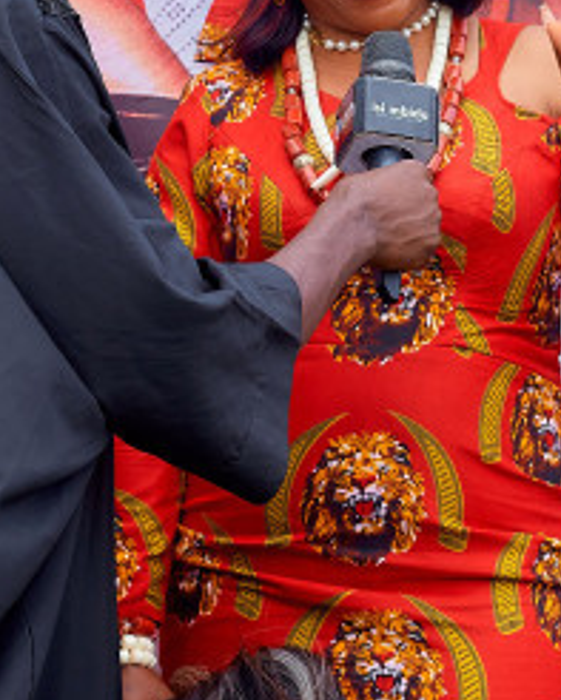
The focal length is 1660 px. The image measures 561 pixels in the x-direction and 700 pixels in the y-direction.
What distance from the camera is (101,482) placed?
5.61ft

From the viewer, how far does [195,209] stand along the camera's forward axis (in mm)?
2271

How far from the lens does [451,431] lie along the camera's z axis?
2.13m

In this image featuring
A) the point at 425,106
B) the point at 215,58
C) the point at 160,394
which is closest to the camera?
the point at 160,394

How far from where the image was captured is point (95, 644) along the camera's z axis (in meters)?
1.69

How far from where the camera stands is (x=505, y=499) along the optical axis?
84.3 inches

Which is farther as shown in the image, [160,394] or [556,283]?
[556,283]

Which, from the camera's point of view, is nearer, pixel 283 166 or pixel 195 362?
pixel 195 362

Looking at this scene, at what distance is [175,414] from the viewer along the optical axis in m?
1.62

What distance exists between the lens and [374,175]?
1.89 meters

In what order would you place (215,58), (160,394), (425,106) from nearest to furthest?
(160,394) → (425,106) → (215,58)

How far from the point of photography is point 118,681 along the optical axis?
1746 mm

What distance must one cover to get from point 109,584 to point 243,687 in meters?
0.33

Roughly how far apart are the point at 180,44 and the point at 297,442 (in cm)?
125

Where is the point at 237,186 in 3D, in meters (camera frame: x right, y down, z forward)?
(-0.06, -0.22, 2.21)

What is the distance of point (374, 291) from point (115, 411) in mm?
652

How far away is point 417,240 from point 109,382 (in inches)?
18.0

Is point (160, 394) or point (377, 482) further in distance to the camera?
point (377, 482)

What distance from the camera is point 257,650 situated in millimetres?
2108

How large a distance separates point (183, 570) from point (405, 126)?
0.70 m

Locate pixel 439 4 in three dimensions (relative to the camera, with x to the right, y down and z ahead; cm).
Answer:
(23, -49, 233)

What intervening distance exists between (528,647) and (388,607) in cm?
18

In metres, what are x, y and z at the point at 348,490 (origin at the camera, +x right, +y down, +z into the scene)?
(0.09, 0.18, 2.12)
